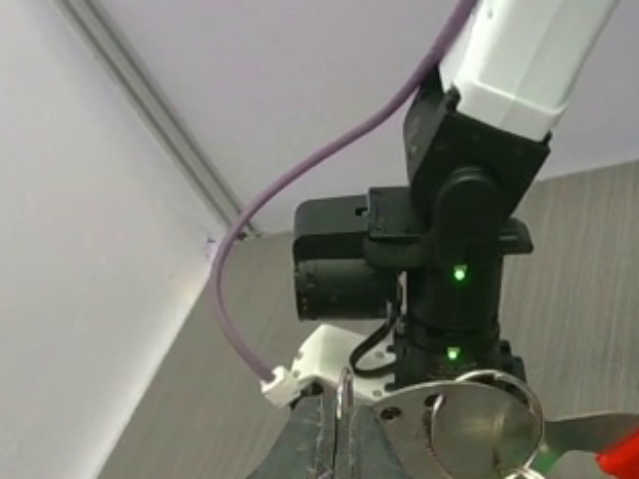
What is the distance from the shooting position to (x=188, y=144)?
1035mm

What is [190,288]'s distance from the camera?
1.010 meters

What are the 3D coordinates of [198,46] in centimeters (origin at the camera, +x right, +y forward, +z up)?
(-13.6, 93.7, 21.5)

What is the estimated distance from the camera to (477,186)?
1.278ft

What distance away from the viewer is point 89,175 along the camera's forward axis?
92.7 cm

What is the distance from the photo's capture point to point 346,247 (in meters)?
0.442

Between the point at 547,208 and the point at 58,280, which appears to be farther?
the point at 58,280

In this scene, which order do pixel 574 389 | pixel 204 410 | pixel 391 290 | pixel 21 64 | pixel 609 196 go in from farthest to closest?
pixel 21 64
pixel 204 410
pixel 609 196
pixel 574 389
pixel 391 290

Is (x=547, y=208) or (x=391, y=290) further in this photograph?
(x=547, y=208)

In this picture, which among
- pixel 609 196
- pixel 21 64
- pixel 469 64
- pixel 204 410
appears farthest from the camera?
pixel 21 64

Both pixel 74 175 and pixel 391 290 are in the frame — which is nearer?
pixel 391 290

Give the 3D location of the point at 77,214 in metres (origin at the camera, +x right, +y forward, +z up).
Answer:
(-0.267, 0.903, 0.026)

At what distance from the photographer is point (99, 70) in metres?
0.966

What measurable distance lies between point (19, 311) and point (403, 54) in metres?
0.474

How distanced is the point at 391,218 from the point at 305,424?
12.26 inches

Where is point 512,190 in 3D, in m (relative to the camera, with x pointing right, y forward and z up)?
(0.096, 0.401, 0.024)

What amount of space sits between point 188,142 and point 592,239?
53.0 centimetres

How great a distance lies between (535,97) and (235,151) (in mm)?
680

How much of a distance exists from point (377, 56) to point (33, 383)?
0.491 metres

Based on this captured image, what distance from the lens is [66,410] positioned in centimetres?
84.0

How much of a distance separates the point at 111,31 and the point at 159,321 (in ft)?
1.114

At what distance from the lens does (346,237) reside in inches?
17.29

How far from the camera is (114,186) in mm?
953
